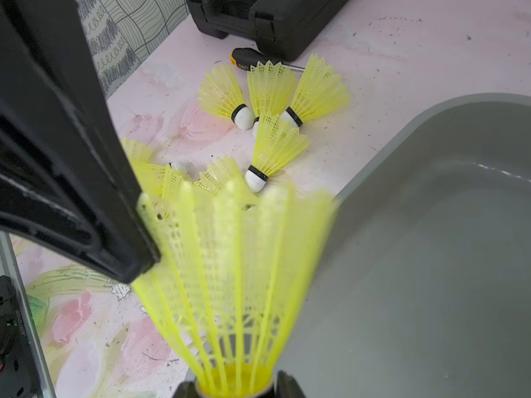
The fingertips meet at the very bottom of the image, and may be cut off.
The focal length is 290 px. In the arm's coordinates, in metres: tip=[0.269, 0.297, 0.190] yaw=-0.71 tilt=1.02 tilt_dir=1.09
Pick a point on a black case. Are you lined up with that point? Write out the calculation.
Black case: pixel (278, 13)
Going straight down, the gripper lands at: (234, 395)
Gap right in the picture ~ 0.021 m
Gap up in the picture ~ 0.395 m
Picture right, in the arm's axes = (cos(yaw), sin(yaw)) = (cos(-0.71), sin(-0.71)) = (0.758, -0.652)
Picture up, in the arm's axes = (-sin(yaw), cos(yaw)) = (0.652, 0.758)
Move = gap right * picture right + gap up * picture up = 0.021 * (0.758, -0.652) + 0.395 * (0.652, 0.758) = (0.273, 0.286) m
New position = tip + move = (0.269, 0.297) + (0.273, 0.286) = (0.542, 0.583) m
Distance to move = sqrt(0.273**2 + 0.286**2) = 0.395 m
Lined up (within 0.02 m)? 0.395 >= 0.02, so no
